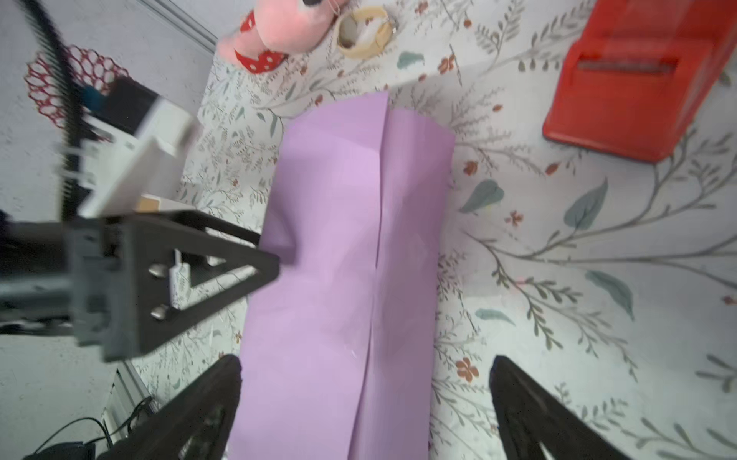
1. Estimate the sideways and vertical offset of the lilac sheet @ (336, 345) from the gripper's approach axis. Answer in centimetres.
1.6 centimetres left, 3.8 centimetres down.
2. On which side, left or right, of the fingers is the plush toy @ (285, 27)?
Left.
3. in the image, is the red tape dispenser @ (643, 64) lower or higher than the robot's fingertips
Higher.
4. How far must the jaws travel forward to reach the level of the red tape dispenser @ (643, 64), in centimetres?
5.7 centimetres.
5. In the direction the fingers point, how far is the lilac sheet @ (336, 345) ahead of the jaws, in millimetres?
41 millimetres.
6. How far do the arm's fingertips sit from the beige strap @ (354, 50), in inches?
12.0 inches.
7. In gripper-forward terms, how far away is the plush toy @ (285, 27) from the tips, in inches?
12.7 inches.
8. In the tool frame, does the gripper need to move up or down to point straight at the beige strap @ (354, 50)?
Up.
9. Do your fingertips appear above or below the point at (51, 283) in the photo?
Below.
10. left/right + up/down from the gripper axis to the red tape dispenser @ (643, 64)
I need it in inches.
4.5 inches right, 3.7 inches up.
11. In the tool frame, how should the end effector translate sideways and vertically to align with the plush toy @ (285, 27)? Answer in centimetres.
9.6 centimetres left, 14.7 centimetres up.
